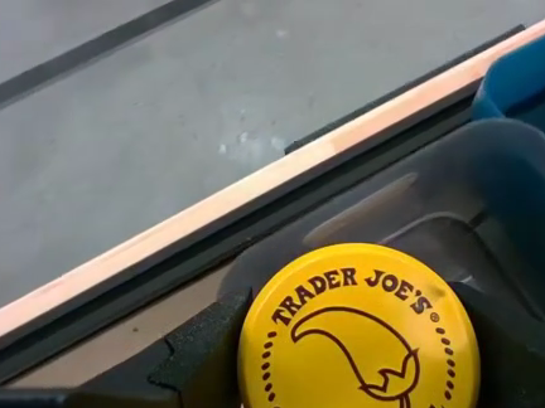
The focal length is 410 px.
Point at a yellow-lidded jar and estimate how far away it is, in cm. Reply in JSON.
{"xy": [360, 346], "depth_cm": 7.8}
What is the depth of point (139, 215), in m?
1.144
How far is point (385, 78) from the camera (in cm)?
119.4
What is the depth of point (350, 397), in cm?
7.7
